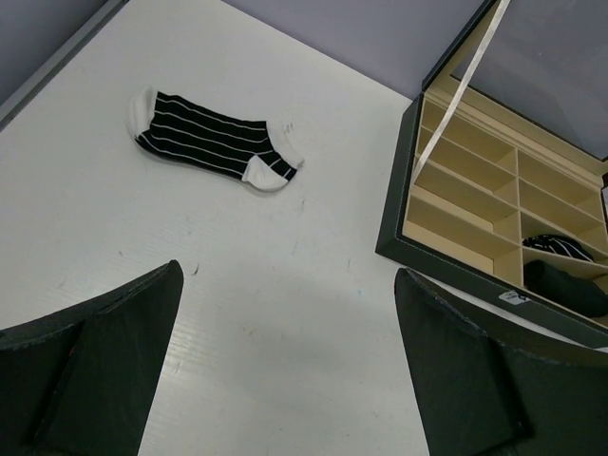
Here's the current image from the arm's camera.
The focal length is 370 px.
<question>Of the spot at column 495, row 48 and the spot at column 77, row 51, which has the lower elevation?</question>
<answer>The spot at column 77, row 51.</answer>
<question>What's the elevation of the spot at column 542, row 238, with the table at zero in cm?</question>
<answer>About 3.5 cm.</answer>
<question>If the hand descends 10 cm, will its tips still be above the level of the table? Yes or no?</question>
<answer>Yes.</answer>
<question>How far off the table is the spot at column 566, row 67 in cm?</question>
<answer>About 14.5 cm.</answer>
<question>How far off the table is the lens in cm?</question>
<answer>About 35.5 cm.</answer>
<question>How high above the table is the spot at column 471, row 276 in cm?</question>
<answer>About 3.6 cm.</answer>
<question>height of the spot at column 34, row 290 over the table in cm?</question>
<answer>About 0.0 cm.</answer>
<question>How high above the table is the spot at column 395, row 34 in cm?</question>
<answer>About 7.4 cm.</answer>
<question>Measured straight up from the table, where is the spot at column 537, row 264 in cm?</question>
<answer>About 3.4 cm.</answer>
